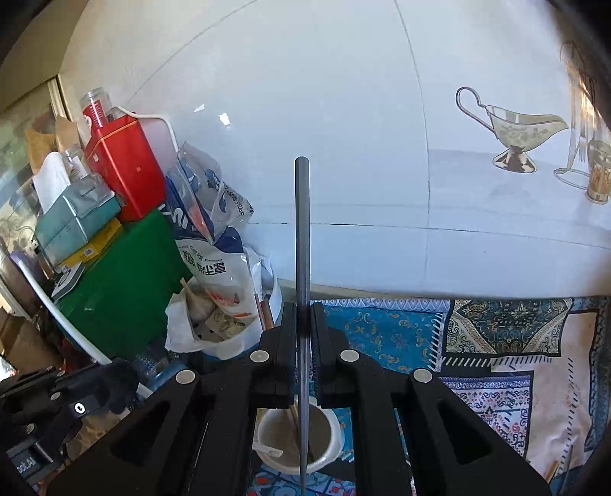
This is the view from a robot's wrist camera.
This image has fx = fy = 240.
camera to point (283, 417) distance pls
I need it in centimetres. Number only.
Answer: 21.5
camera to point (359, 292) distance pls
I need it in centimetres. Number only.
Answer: 36.2
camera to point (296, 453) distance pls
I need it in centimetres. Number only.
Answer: 19.8
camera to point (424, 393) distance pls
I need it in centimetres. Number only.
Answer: 5.5
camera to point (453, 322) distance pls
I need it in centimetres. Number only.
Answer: 29.6
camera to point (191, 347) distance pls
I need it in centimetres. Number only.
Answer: 28.9
